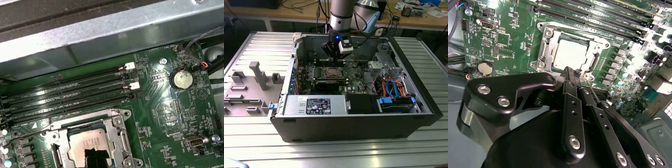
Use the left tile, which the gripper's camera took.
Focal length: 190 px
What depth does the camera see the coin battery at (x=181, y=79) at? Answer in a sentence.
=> The coin battery at (x=181, y=79) lies at roughly 20.2 centimeters from the camera.
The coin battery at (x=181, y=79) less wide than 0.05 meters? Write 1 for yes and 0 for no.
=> 1
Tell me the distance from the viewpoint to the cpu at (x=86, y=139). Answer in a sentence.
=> The camera is separated from the cpu at (x=86, y=139) by 20.4 centimeters.
